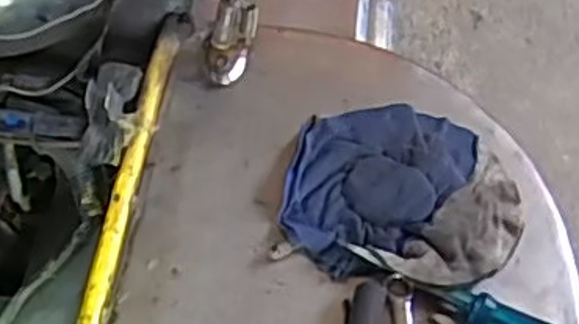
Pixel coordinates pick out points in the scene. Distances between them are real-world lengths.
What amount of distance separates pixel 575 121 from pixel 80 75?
1.199m

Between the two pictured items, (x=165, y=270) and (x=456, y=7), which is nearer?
(x=165, y=270)

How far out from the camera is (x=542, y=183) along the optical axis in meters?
0.639

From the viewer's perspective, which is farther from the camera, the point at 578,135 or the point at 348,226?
the point at 578,135

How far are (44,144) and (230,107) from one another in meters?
0.145

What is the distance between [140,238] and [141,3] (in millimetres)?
217

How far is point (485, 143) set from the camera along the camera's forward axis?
25.49 inches

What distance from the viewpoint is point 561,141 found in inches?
64.49

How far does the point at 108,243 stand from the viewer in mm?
605

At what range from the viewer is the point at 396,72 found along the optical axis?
687 mm

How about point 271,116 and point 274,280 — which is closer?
point 274,280

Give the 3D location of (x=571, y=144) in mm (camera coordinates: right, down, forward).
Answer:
(537, -33, 1635)

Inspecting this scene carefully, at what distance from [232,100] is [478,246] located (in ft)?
0.731

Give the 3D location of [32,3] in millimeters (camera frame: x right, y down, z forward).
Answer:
(-200, -123, 682)

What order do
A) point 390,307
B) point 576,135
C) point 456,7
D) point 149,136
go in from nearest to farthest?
point 390,307 → point 149,136 → point 576,135 → point 456,7

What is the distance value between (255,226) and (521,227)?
0.186m

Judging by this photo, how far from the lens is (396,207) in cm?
59.8

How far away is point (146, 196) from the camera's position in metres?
0.630

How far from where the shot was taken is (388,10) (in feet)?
3.823

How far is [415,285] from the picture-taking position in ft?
1.873

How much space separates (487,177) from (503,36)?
1.267m

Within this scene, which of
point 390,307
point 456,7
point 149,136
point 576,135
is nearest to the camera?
point 390,307

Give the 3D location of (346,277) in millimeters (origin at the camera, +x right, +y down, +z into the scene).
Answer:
(38, 77, 582)
